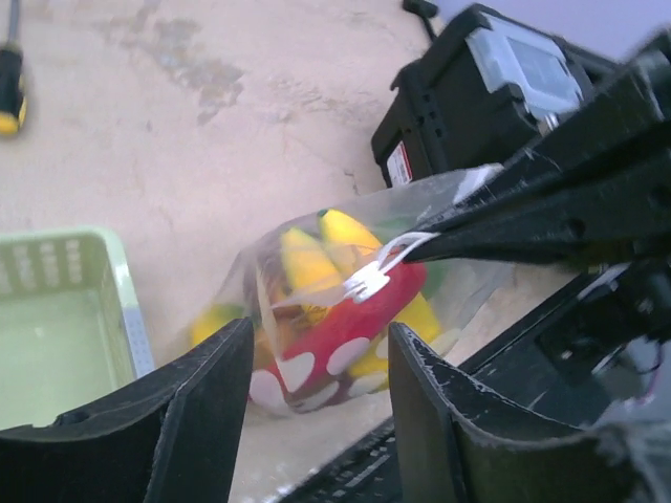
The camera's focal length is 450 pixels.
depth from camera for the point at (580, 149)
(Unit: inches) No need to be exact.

Somewhere near 6in.

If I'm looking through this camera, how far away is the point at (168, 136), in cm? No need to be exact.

47cm or so.

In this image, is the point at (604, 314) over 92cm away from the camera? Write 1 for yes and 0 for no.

0

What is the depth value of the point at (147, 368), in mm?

Approximately 280mm.

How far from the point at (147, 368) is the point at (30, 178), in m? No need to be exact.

About 0.23m.

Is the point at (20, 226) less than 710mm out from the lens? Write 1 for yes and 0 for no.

1

